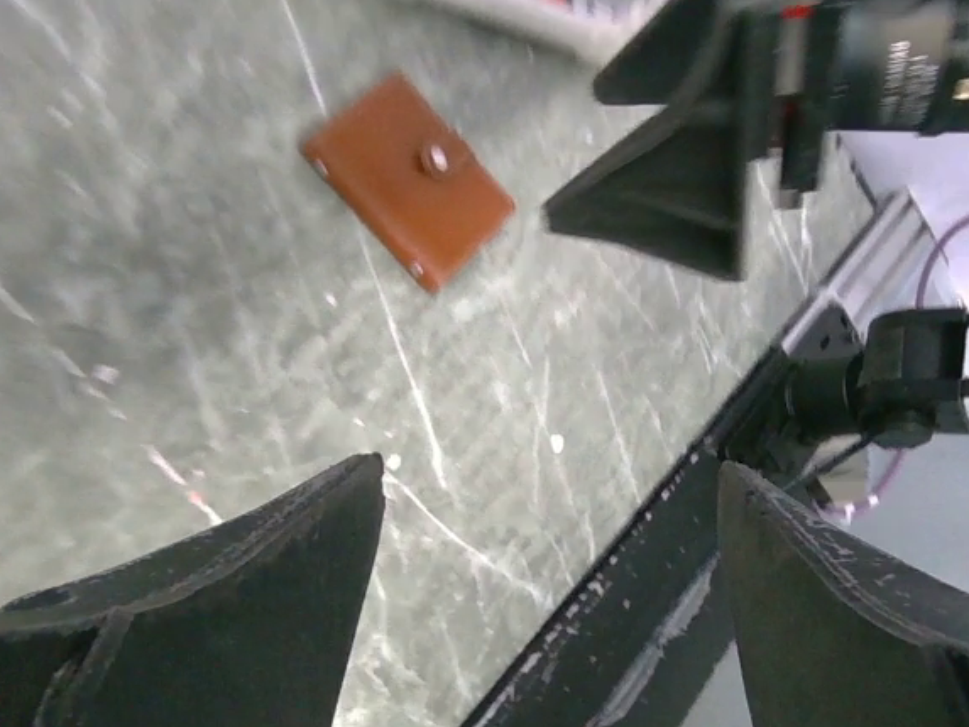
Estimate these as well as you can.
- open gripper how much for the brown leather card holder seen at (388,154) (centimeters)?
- About 10.4 centimeters.
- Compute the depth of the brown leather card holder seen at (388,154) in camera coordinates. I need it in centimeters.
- Somewhere near 41.0 centimeters.
